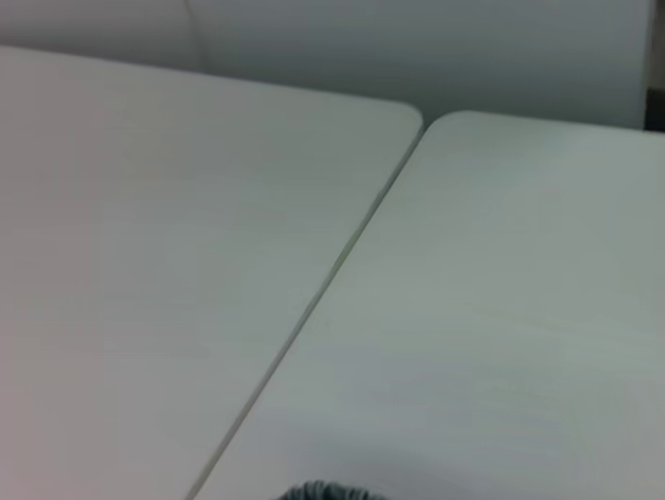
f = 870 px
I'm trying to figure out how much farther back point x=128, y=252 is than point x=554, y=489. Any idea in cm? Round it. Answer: 19 cm
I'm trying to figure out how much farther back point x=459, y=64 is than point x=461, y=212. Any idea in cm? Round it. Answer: 10 cm
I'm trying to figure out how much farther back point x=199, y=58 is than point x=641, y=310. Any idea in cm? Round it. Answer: 30 cm
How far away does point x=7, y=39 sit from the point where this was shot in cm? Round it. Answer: 89 cm
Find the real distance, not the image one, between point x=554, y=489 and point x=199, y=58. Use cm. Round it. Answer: 52 cm
